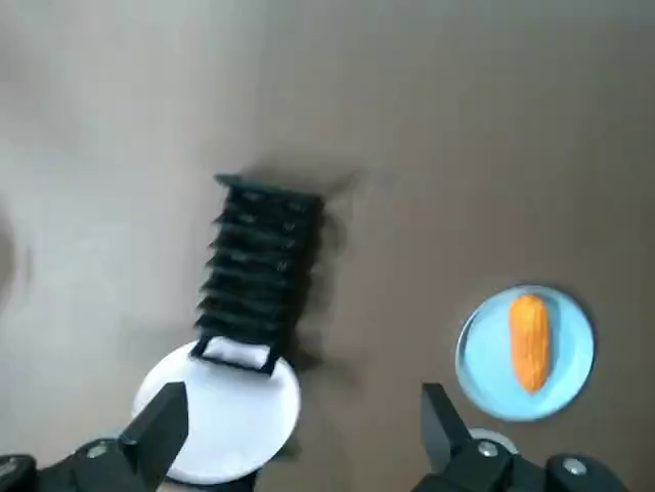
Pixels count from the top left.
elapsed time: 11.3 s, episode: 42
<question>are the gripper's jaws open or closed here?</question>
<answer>the jaws are open, spread wide apart.</answer>
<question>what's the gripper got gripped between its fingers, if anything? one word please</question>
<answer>nothing</answer>
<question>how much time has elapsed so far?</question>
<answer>11.3 seconds</answer>
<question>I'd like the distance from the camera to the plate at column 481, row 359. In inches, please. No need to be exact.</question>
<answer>Roughly 21 inches.</answer>
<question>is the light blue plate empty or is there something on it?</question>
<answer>it has an orange, corn-like item on it.</answer>
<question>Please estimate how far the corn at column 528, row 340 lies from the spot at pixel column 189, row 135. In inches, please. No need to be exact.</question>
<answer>Estimated: 20 inches.</answer>
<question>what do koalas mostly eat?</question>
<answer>koalas mostly eat eucalyptus leaves.</answer>
